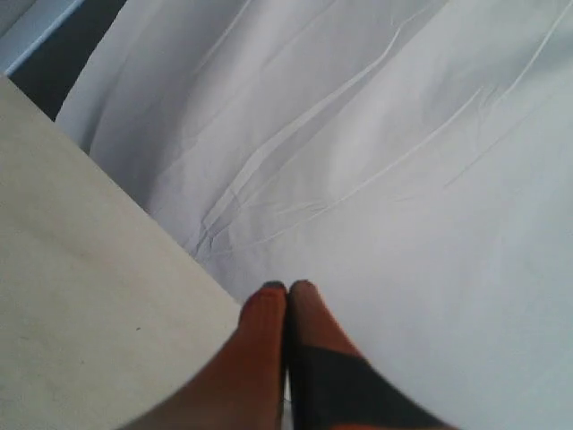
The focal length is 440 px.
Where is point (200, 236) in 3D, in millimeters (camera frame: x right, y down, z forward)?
(-160, 79, 825)

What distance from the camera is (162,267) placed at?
604mm

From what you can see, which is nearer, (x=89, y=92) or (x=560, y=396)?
(x=89, y=92)

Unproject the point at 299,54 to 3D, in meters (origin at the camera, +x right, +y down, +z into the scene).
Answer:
(0.023, -0.237, 0.743)

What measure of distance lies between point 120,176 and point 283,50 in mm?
368

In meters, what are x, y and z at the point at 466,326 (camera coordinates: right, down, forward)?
(0.359, 0.260, 0.880)

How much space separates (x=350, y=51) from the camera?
74.4 centimetres

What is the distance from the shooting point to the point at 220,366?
7.5 cm

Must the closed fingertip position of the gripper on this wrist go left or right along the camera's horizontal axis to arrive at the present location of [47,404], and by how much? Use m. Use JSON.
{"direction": "left", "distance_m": 0.177}

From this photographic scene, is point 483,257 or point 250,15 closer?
point 250,15

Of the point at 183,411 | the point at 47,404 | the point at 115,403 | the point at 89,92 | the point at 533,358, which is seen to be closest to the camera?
the point at 183,411

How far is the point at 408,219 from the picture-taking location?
0.820 metres

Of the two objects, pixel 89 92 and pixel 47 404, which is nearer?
pixel 47 404

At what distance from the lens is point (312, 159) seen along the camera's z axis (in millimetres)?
788

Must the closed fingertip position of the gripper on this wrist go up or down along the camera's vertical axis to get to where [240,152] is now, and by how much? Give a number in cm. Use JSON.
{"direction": "up", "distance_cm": 10.7}

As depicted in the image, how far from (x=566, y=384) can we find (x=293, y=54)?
862 mm

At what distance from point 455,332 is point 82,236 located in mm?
720

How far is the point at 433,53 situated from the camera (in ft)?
2.468

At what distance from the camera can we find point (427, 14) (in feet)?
2.418

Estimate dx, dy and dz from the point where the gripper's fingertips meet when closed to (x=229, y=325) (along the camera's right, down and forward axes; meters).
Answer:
(-0.084, 0.161, 0.533)

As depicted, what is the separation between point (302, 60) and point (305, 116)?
0.308 ft

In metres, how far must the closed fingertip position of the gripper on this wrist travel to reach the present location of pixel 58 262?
0.394

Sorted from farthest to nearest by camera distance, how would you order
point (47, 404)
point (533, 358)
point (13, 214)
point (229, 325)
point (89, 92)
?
point (533, 358) > point (89, 92) > point (229, 325) > point (13, 214) > point (47, 404)

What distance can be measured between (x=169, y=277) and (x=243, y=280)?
265mm

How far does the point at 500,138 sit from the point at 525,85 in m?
0.096

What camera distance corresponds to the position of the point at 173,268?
24.74 inches

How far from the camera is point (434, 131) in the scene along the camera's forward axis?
782mm
